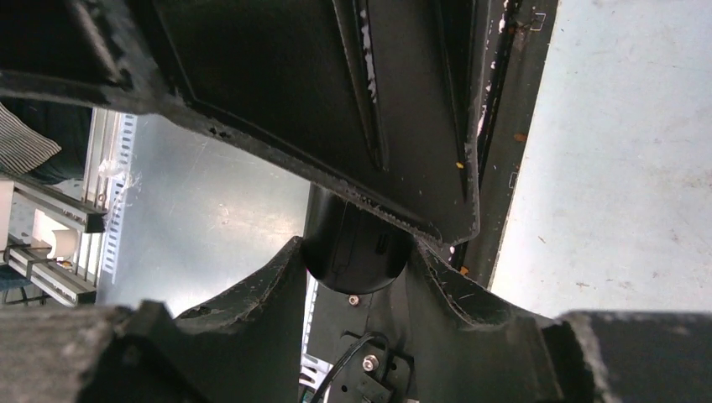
How far into the scene is the surface at (466,309), counting from the camera? I need it in centimetres. No need to be exact. Write numbers in words. -> Eight centimetres
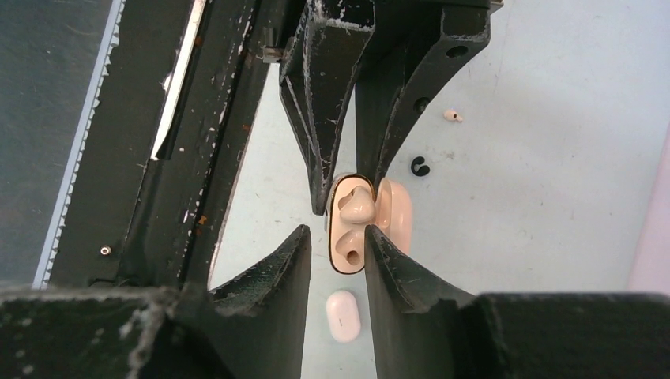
How far into the scene is the surface at (545,208), counting from the camera? I need it in centimetres. No need to be exact. Write numbers in words. -> Fifty-four centimetres
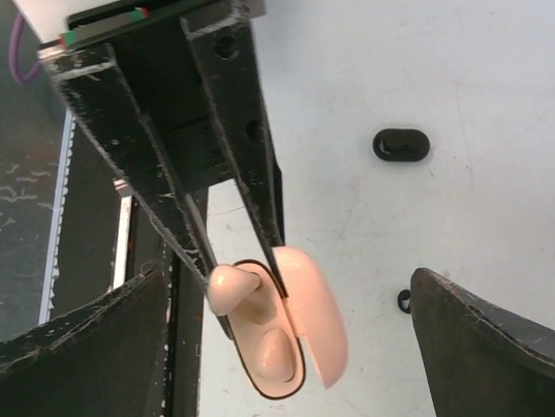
How far into the scene is the surface at (246,189), counting from the camera? I need it in centimetres. No need to be exact. Write numbers in words. -> Seventeen centimetres
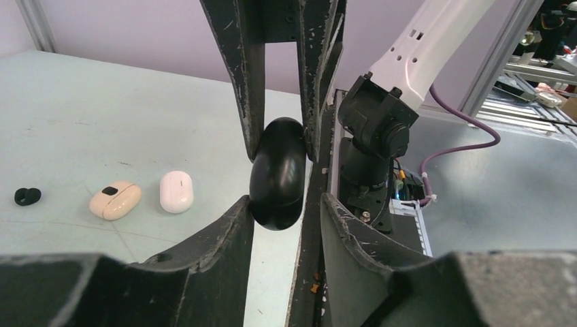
How far into the scene is the surface at (51,78), counting from the camera? I need it in centimetres. No need to be exact. Write numbers in words. -> Sixty centimetres
